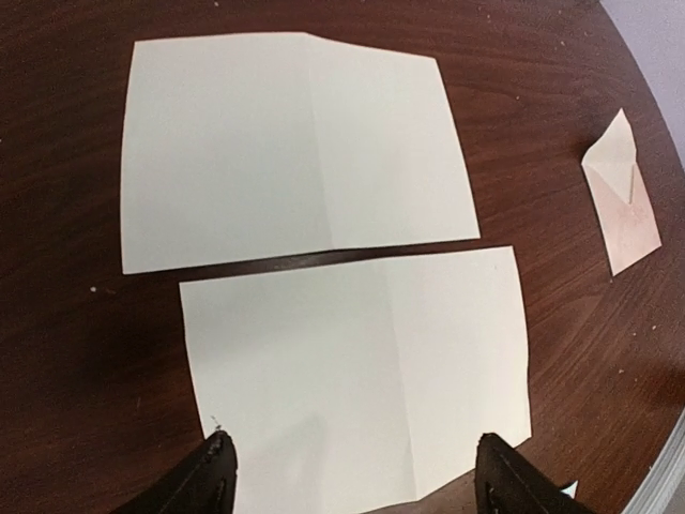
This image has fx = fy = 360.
Question: tcp to the pinkish envelope along the approach axis, how far
Answer: approximately 25.2 centimeters

Question: Where's the back sheet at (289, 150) relative to you, gripper frame, all three ways?
Answer: 3.6 centimeters to the left, 6.8 centimeters up, 13.2 centimeters forward

Question: The pinkish envelope: does the gripper go up or down in its camera picture to point straight at it?
Answer: up

